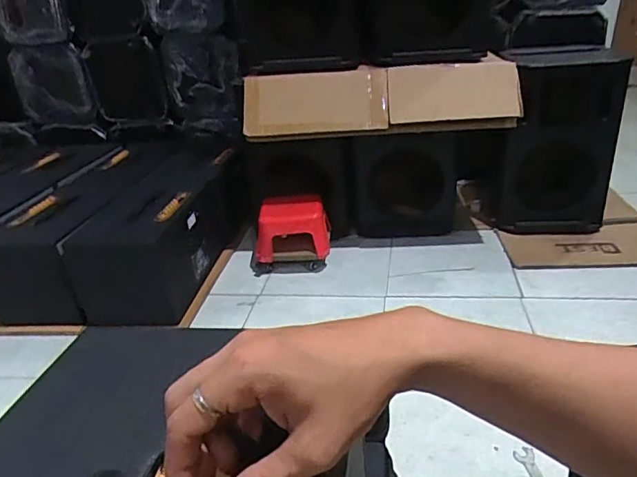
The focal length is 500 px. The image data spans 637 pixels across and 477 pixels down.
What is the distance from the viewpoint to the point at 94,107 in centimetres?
241.3

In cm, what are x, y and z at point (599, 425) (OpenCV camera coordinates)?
(16.7, 11.2, 28.9)

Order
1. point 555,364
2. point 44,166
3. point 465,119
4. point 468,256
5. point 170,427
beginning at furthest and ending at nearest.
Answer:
point 44,166 > point 468,256 > point 465,119 > point 555,364 > point 170,427

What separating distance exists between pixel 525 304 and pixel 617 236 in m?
0.714

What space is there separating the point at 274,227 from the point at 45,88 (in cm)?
150.8

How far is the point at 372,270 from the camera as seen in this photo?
168.0 centimetres

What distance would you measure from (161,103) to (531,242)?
5.736 feet

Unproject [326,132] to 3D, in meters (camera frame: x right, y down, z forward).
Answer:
(0.028, -0.346, 1.631)

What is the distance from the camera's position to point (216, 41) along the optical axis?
84.35 inches

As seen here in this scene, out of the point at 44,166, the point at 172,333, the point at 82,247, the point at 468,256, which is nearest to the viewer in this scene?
the point at 172,333

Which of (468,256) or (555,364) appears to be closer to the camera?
(555,364)

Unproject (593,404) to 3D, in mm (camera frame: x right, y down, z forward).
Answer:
(165, 100, 292)

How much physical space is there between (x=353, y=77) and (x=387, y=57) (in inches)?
5.61

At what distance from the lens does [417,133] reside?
1.635 m

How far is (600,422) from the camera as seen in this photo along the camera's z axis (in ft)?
0.952

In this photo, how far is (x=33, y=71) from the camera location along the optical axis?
235.6cm

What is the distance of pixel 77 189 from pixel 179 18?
35.16 inches

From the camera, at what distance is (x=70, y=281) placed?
1488 millimetres

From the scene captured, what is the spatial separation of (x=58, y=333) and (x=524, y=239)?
5.237ft

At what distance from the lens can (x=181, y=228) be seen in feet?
4.982

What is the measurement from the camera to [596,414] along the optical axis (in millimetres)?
291

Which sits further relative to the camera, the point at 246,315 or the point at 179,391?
the point at 246,315
